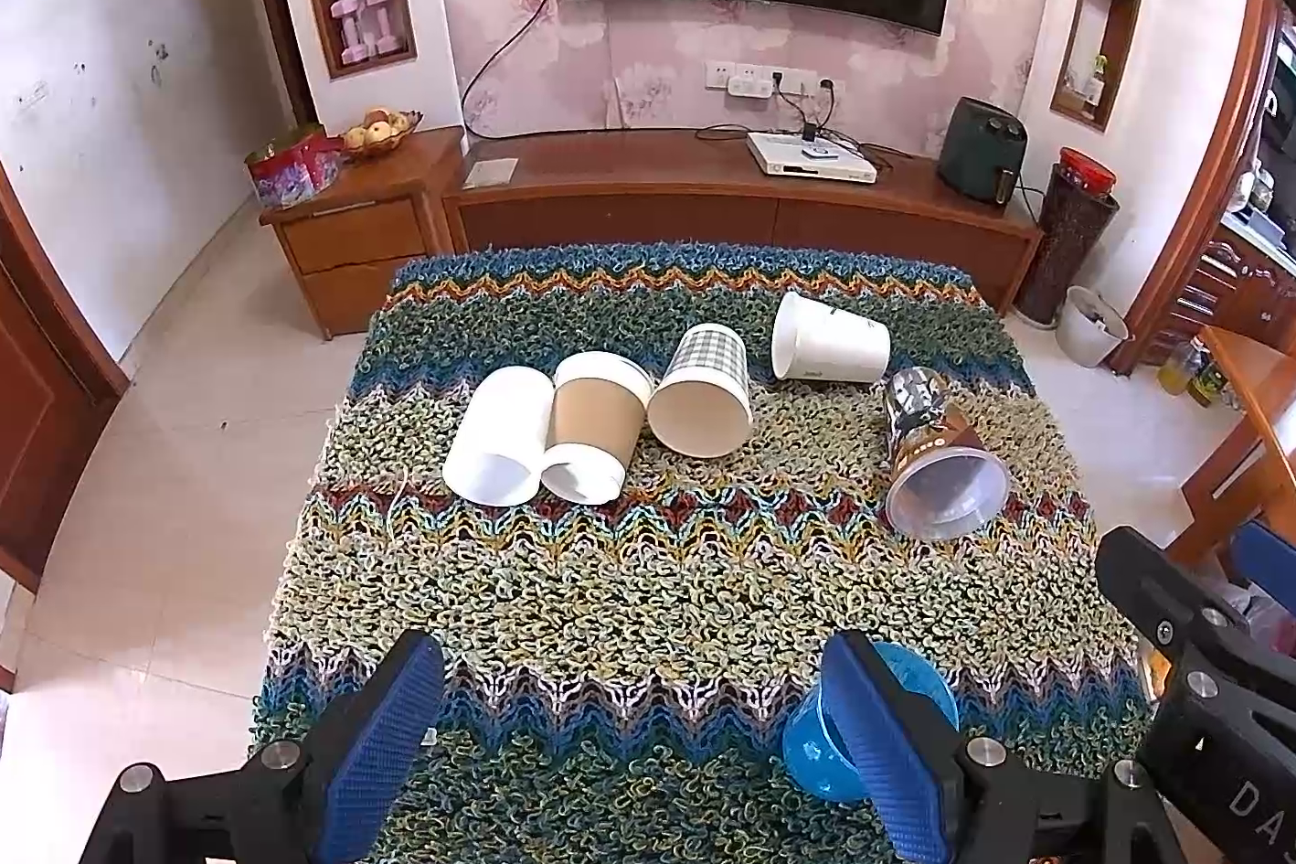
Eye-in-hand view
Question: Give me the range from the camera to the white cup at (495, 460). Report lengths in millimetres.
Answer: 360 millimetres

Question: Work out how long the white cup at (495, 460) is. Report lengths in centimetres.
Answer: 9.9 centimetres

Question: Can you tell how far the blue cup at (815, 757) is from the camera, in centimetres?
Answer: 24.6 centimetres

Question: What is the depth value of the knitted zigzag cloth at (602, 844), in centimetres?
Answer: 26.8 centimetres

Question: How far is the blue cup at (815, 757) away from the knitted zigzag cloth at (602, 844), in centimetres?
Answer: 12.7 centimetres

